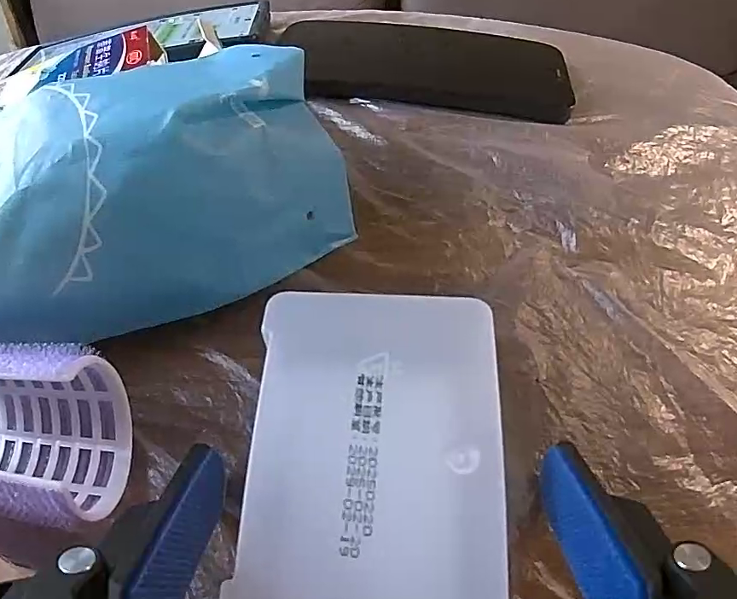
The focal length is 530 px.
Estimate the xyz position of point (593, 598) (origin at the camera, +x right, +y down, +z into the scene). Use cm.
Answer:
(3.8, 5.1, 7.4)

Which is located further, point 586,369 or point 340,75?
point 340,75

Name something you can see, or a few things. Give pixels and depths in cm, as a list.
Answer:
- white plastic tray [377, 484]: 10.5 cm
- black cushion [438, 70]: 21.1 cm
- blue bag [121, 202]: 11.6 cm

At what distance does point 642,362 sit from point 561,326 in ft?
0.08

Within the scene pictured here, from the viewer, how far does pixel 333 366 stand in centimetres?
12.3

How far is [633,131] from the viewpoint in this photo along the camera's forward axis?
0.653 feet

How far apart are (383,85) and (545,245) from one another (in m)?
0.10

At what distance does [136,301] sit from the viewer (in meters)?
0.13

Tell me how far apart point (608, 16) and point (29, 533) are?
1.31 meters

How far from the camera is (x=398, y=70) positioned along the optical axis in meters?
0.21

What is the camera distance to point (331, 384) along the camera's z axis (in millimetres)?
120

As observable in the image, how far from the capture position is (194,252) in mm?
129

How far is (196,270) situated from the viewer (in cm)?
13.0

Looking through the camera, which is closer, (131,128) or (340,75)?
(131,128)

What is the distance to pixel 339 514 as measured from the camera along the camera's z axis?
0.332 feet

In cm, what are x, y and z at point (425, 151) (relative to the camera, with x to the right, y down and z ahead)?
(2.0, -5.3, 18.3)

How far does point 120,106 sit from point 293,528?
0.366 feet

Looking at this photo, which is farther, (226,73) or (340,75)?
(340,75)
